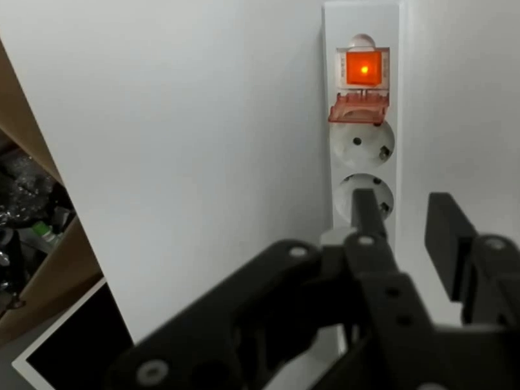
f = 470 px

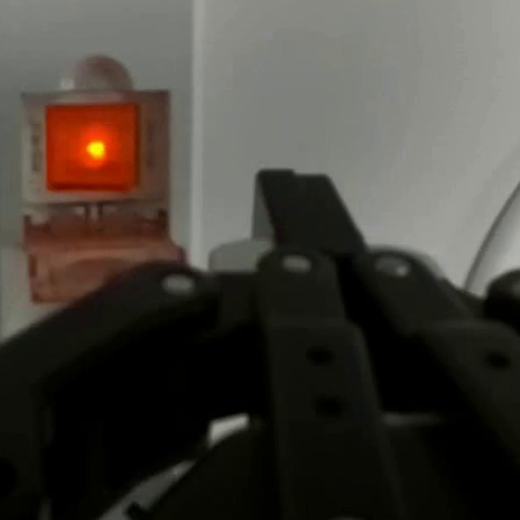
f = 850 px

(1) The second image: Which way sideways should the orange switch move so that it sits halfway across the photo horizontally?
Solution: right
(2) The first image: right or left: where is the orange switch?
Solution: right
